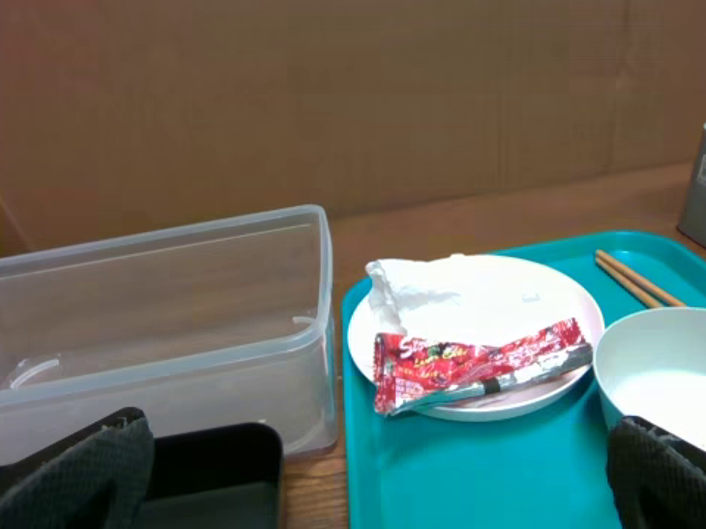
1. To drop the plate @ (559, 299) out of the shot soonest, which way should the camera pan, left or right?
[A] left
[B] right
A
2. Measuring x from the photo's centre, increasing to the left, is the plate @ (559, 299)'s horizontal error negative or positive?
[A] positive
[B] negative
B
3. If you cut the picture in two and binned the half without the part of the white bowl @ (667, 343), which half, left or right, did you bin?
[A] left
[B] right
A
